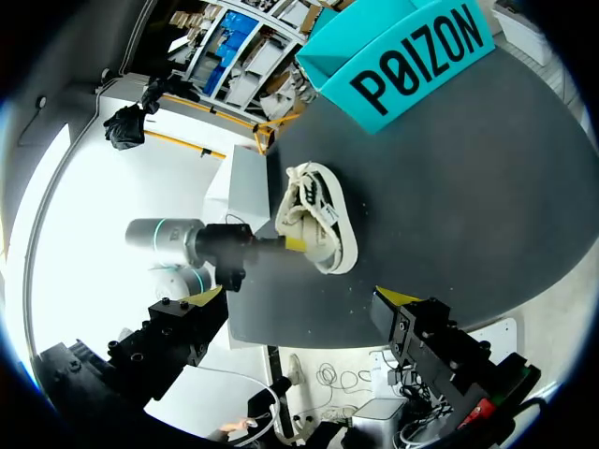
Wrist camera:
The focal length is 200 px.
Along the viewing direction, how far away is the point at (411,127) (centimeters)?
Its depth is about 28.7 cm.
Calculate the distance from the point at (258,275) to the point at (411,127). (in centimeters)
Roughly 56.4 cm.
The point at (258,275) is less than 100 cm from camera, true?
Yes
